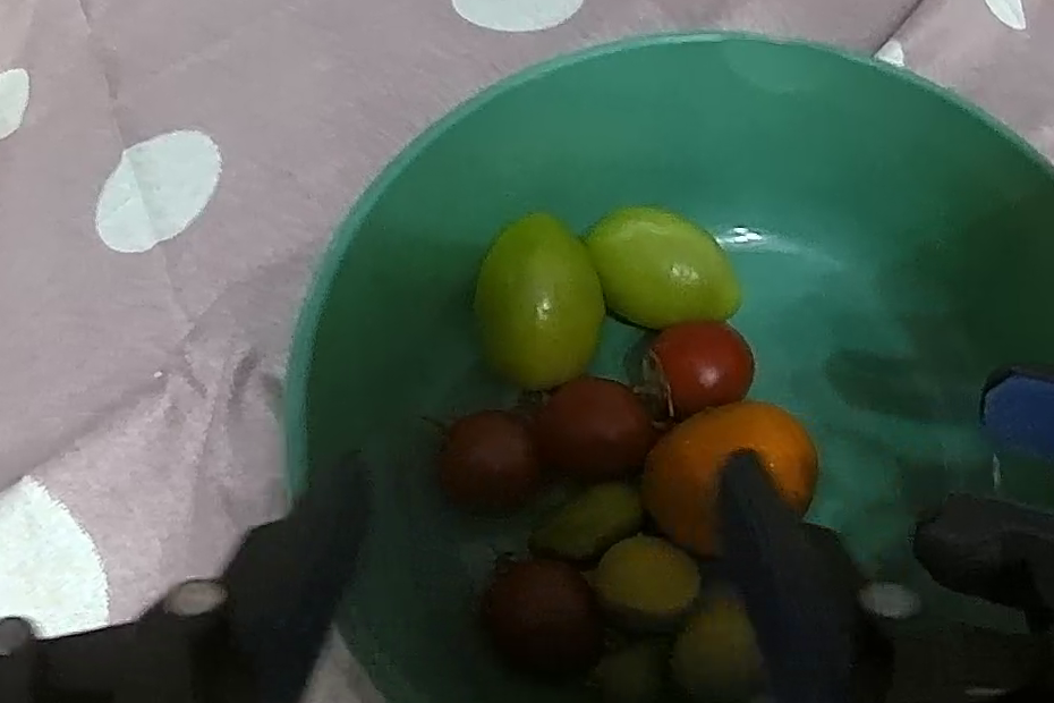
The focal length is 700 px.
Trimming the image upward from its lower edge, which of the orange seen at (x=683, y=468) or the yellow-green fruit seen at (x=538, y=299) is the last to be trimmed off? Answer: the yellow-green fruit
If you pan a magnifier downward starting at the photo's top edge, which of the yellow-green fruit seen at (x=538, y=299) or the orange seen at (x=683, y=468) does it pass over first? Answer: the yellow-green fruit
